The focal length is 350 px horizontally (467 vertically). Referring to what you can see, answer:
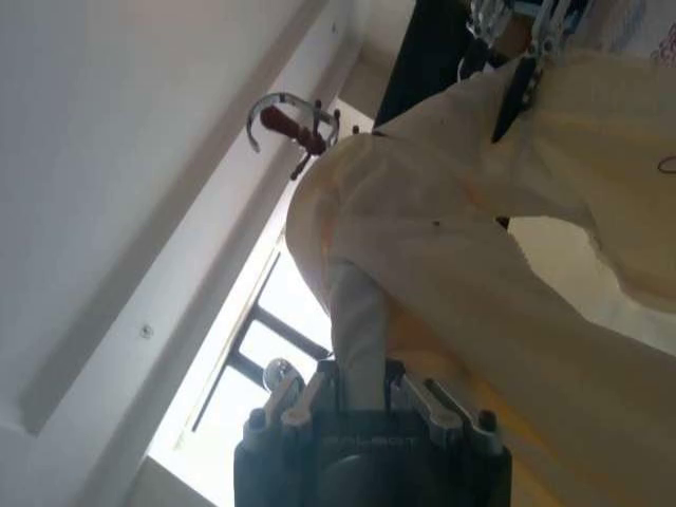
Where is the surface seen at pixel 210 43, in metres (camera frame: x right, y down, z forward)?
(-0.976, -1.188, 2.535)

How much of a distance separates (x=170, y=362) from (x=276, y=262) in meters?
2.220

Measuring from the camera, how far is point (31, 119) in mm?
1533

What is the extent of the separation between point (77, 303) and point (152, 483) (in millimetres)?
1510

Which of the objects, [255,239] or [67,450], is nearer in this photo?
[67,450]

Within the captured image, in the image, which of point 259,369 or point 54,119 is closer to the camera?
point 54,119

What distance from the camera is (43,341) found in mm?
1961

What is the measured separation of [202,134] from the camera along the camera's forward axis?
2783 mm

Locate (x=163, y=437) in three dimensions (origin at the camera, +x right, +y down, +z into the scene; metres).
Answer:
(-1.676, 1.271, 3.188)

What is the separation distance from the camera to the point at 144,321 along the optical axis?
264.0cm

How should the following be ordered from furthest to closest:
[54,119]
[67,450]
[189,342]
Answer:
[189,342] > [67,450] > [54,119]

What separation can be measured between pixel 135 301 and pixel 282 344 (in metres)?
2.493

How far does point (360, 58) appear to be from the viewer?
5.440 meters

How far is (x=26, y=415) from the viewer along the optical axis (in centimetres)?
196.1

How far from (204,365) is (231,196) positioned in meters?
1.358

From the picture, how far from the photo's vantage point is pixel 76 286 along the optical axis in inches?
81.15

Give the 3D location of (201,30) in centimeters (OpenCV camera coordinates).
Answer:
(-98.8, -119.3, 239.0)

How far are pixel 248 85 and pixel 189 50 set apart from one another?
34.93 inches

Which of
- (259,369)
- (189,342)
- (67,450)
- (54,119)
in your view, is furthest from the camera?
(259,369)

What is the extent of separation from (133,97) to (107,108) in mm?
183

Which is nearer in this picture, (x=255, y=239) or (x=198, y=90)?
(x=198, y=90)

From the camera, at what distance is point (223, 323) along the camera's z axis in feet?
12.069

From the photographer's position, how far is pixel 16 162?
1.525m
